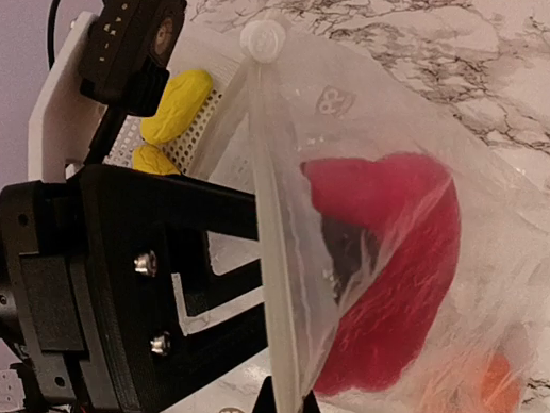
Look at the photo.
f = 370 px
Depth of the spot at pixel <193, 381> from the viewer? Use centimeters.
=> About 9.4 cm
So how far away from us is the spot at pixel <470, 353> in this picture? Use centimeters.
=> About 24.8 cm
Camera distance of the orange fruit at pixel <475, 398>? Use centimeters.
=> About 24.0 cm
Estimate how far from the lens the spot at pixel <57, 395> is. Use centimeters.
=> About 8.5 cm
